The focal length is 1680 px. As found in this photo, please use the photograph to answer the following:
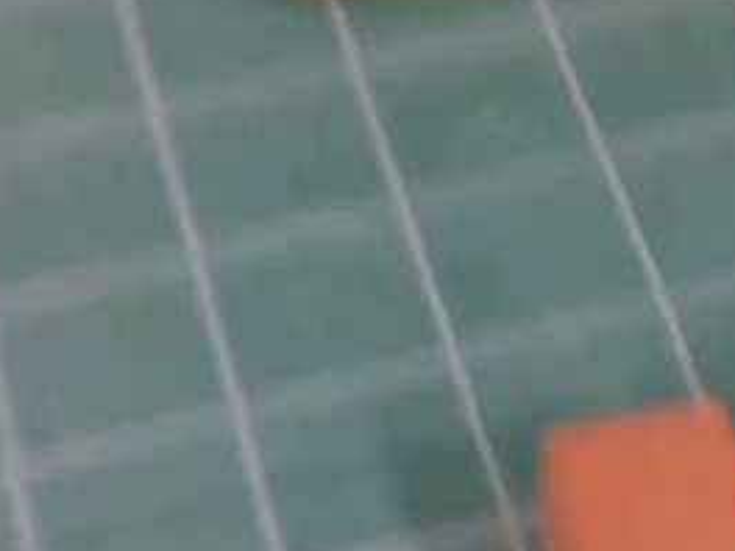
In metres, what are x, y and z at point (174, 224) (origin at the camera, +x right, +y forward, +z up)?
(-0.044, 0.394, 0.012)

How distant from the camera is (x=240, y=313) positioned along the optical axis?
38.1 cm

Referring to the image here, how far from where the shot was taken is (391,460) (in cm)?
35.9

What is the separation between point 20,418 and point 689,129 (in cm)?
16.8

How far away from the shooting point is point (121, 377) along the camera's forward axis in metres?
0.374

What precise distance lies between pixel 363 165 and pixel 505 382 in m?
0.066

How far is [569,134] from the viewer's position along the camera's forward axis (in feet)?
1.317

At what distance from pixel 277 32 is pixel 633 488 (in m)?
0.163

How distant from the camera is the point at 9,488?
1.184ft

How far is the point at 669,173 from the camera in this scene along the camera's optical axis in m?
0.394

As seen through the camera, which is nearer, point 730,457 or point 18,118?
point 730,457

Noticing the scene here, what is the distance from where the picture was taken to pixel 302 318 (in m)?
0.379

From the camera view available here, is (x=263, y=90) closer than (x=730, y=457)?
No

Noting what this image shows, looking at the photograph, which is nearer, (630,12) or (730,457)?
(730,457)

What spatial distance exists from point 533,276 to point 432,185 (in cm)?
3.4

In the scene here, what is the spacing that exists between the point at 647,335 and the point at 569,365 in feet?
0.062

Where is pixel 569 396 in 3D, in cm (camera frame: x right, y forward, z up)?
(4.4, 36.5, -2.6)

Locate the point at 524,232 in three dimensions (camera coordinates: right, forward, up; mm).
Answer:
(36, 388, 10)

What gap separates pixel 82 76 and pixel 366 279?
0.089 m

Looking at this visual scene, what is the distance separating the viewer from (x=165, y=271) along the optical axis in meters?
0.387

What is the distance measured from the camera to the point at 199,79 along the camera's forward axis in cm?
41.4
